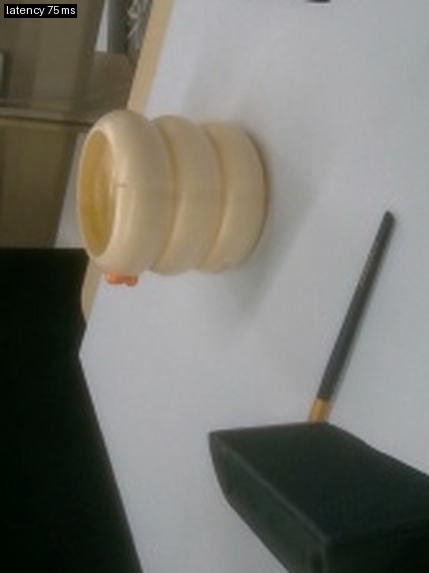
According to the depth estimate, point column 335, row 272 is 12.0 inches from the camera.
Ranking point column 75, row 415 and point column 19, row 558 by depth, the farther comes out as point column 75, row 415.
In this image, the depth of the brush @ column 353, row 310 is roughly 11.3 inches.
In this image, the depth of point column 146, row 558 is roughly 21.7 inches.
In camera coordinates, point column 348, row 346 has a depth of 11.7 inches.
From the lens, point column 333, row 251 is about 12.1 inches away.
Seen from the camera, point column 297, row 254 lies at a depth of 13.2 inches.
